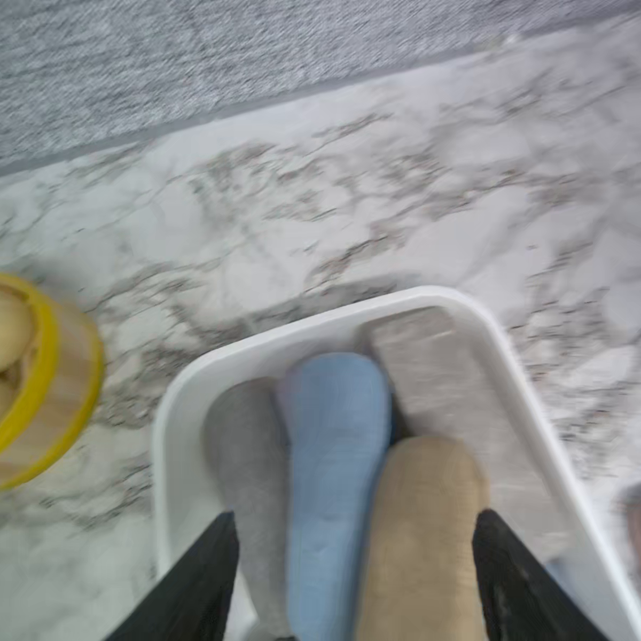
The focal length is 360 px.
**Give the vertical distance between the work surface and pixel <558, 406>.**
0.0 cm

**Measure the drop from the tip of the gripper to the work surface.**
19.3 cm

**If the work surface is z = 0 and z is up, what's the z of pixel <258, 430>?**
3.9 cm

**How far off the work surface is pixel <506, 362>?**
7.2 cm

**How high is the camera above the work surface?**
30.1 cm

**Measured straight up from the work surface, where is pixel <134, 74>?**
3.8 cm

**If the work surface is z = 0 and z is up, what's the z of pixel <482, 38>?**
0.0 cm

